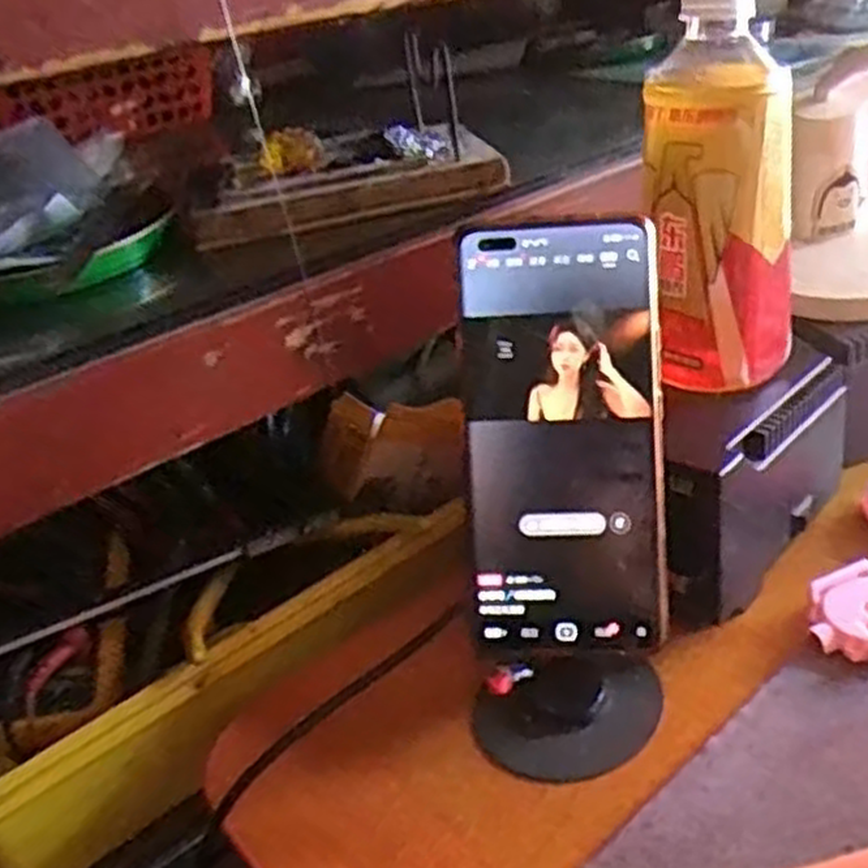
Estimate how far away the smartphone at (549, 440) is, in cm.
35.5
